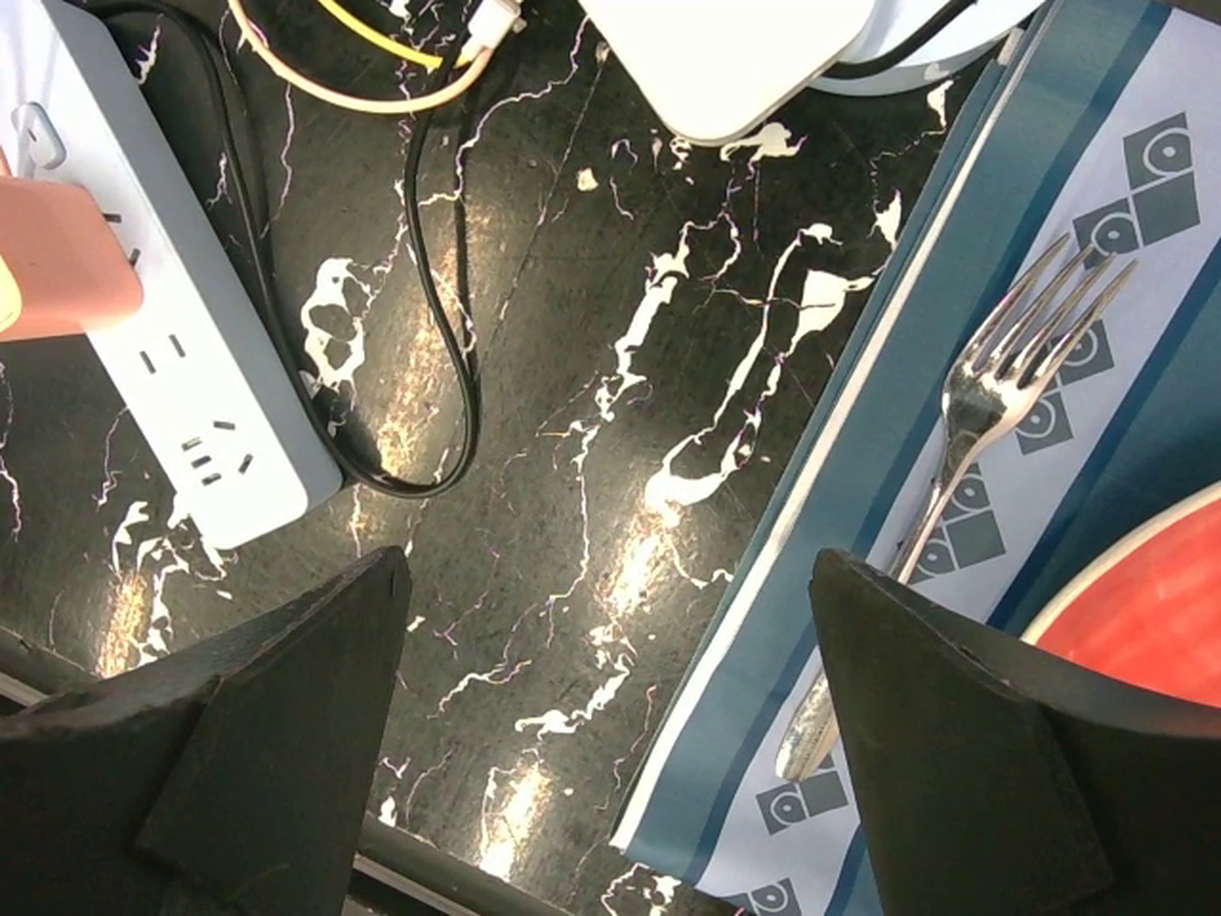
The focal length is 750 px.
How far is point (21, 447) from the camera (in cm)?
28.3
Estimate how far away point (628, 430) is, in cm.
24.5
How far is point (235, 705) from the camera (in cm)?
8.2
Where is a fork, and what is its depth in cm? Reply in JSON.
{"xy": [1019, 348], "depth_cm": 21.5}
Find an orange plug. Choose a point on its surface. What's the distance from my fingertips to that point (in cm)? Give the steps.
Where the fingertips would meet: pixel (609, 563), depth ≈ 14.9 cm
Orange plug: pixel (69, 281), depth ≈ 20.5 cm
Ahead = object depth - fingertip depth = 20.5 - 14.9 = 5.6 cm
Right of the fingertips ≈ -15.0 cm
Down from the fingertips ≈ -7.1 cm
Straight-line distance = sqrt(ahead^2 + right^2 + down^2) = sqrt(5.6^2 + (-15.0)^2 + (-7.1)^2) = 17.5 cm
